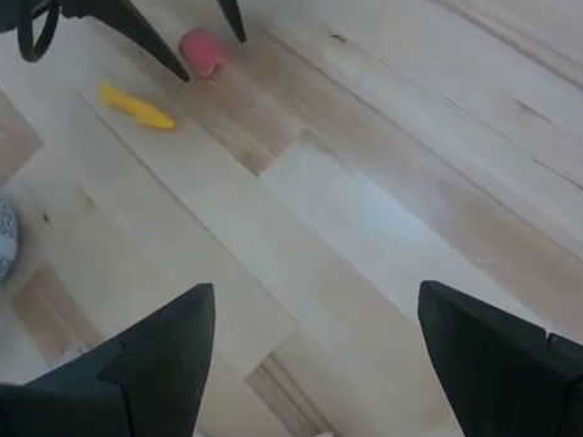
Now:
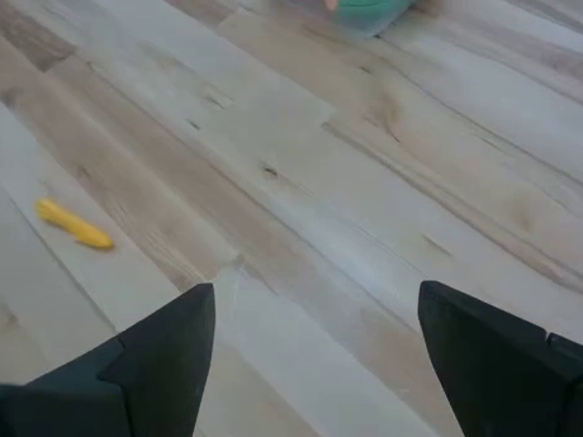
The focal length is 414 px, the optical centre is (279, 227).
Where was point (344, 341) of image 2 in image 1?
[420, 213]
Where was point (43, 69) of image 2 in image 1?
out of view
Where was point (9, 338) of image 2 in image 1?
[89, 219]
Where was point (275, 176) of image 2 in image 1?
[343, 42]
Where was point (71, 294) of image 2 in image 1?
[141, 176]
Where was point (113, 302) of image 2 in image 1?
[181, 182]
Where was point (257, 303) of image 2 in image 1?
[327, 178]
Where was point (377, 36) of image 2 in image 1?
out of view
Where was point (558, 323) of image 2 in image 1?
out of view
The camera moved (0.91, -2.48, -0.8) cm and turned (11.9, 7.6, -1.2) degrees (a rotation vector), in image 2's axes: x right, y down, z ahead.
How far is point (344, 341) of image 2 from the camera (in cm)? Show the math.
Match in image 1: (420, 213)
Lens distortion: small
Without the rotation = (420, 213) rotated by (-11.9, -7.6, 1.2) degrees = (362, 301)
Shift in y = 301 - 341 = -40 px
Pixels from centre = 301 - 227 = 74 px
Depth = (focal length × move down - pixels from centre × move ahead) / shift = (414 × (-2.48) - 74 × (-0.8)) / (-40) = (-1026.72 - (-59.2)) / (-40) = -967.52 / (-40) = 24.2 cm
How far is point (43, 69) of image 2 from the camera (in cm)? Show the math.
Match in image 1: out of view, so can't triangulate
Depth ≈ 37.3 cm
